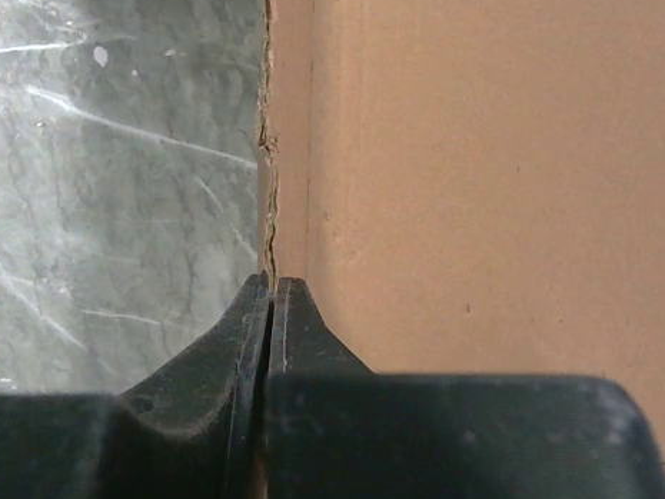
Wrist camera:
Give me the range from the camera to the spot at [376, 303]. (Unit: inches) 7.8
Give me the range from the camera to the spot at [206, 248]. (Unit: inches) 10.3
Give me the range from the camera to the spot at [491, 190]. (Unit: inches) 8.3
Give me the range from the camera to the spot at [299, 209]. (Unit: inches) 7.4
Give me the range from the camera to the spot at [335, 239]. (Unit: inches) 7.5
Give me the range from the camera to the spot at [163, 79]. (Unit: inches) 10.2
